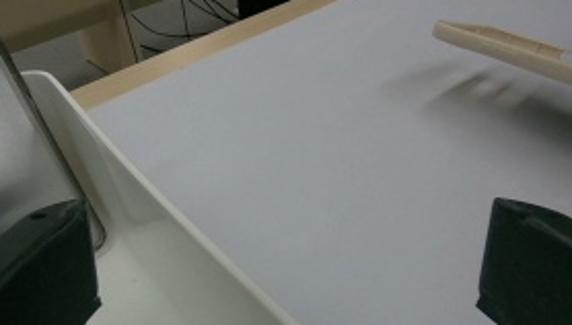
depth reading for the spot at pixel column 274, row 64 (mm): 444
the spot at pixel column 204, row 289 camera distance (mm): 155
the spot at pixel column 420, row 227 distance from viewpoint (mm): 265
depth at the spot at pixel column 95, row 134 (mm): 189
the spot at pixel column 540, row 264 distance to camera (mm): 84
